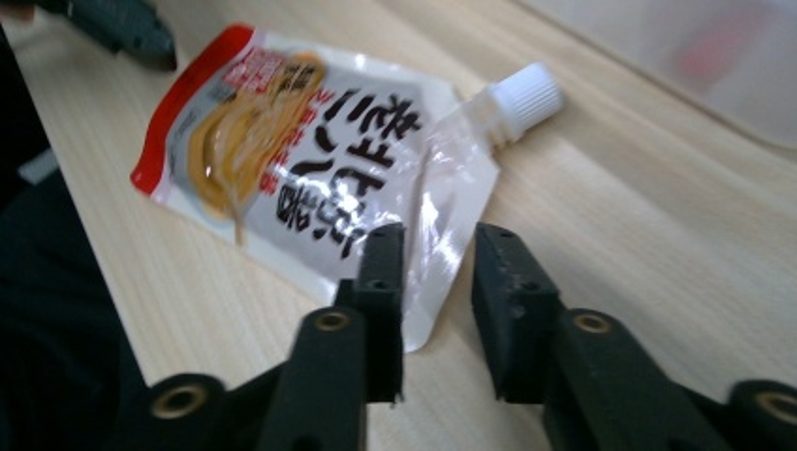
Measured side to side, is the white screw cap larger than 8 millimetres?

Yes.

